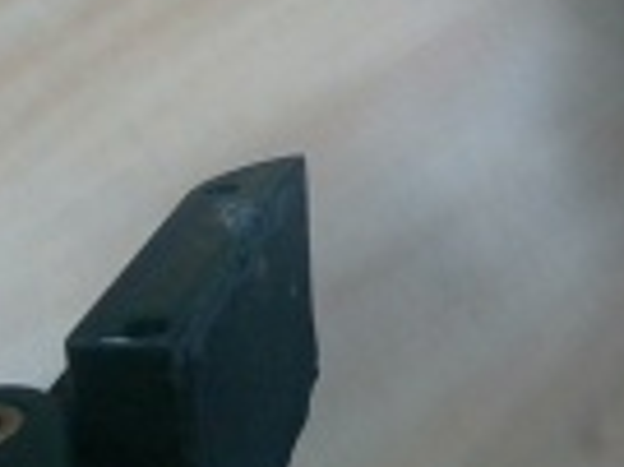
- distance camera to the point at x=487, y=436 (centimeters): 14.8
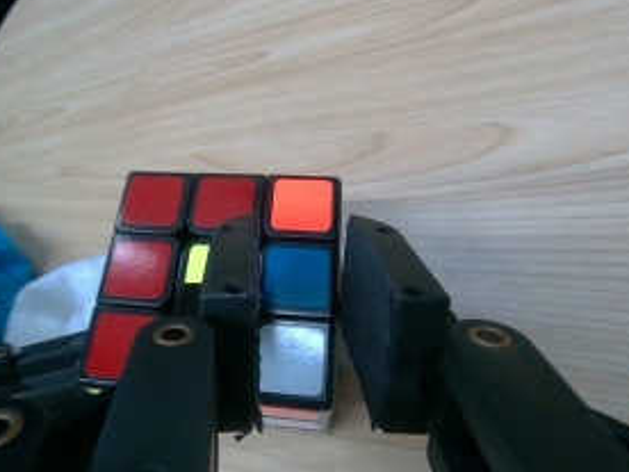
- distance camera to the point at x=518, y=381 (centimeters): 6.7
